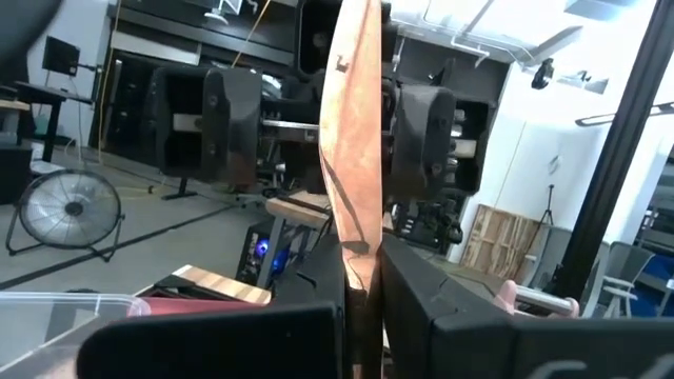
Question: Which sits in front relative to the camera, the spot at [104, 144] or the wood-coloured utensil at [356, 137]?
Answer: the wood-coloured utensil at [356, 137]

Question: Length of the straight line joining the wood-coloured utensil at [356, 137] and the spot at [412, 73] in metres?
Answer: 5.04 m

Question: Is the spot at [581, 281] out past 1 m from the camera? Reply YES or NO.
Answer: NO

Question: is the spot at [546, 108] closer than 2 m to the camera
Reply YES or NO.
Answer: NO

